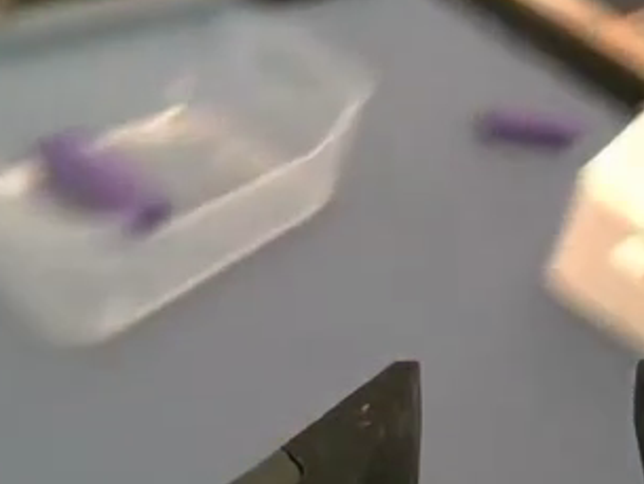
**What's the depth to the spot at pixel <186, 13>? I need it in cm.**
44.3 centimeters

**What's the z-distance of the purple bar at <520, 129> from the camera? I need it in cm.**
52.6 centimeters

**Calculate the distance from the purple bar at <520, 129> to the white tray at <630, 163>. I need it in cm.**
12.2 centimeters

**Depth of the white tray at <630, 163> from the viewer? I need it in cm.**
41.7 centimeters

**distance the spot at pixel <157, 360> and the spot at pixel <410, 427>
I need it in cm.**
26.7 centimeters

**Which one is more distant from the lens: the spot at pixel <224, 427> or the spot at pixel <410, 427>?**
the spot at pixel <224, 427>

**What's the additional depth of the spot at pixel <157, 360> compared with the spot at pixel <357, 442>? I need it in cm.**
26.5 centimeters

